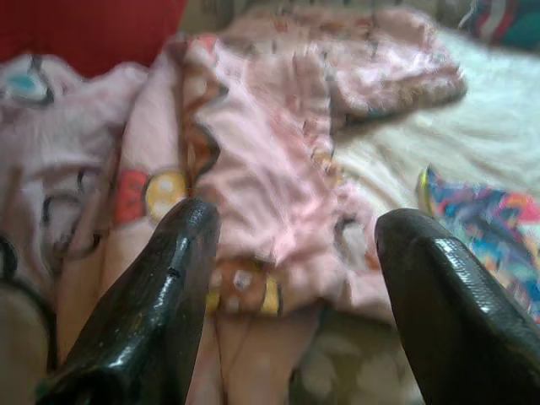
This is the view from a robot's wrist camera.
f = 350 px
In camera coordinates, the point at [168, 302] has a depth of 6 centimetres.
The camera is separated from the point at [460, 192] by 44 centimetres.
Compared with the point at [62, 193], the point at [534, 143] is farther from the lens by 28 centimetres.
